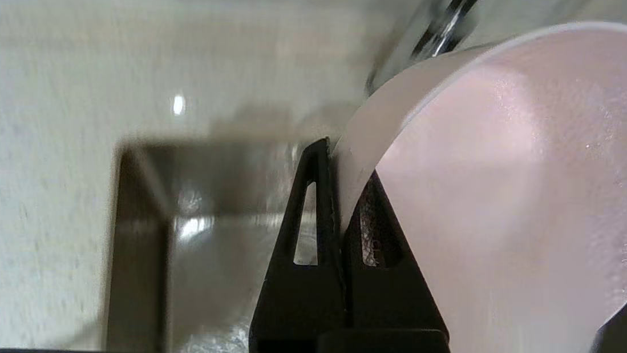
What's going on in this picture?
A black gripper is holding a pale pink, rounded piece of dishware by its rim above a metal sink set in a light speckled countertop.
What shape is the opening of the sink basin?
It looks rectangular, with a rounded corner.
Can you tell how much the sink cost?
No, the photo doesn't show what the sink cost.
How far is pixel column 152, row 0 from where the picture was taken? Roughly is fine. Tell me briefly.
Pixel column 152, row 0 sits about 0.34 m away.
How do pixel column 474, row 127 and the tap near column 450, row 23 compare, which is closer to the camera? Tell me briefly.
Pixel column 474, row 127 is nearer.
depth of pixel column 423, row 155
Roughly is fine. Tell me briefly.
It's about 0.15 m away.
